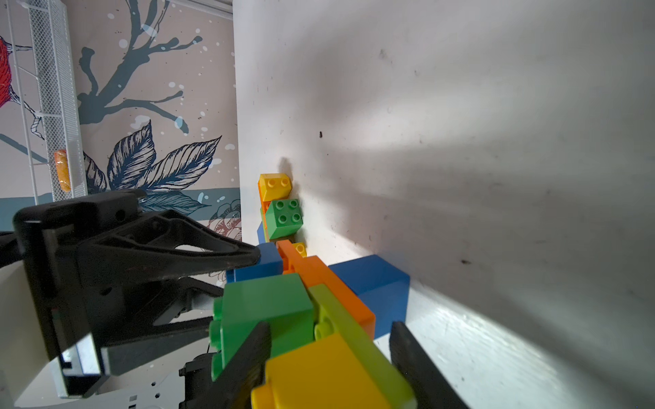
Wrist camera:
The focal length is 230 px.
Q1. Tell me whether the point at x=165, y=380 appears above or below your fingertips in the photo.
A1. below

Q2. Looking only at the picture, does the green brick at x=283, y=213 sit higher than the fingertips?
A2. yes

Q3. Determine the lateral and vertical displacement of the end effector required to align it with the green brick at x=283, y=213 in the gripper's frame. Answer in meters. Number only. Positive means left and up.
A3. [+0.051, -0.037]

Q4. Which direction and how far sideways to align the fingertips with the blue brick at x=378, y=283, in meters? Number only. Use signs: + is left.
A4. -0.026

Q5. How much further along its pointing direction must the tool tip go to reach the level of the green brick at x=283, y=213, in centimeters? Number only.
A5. 16.0

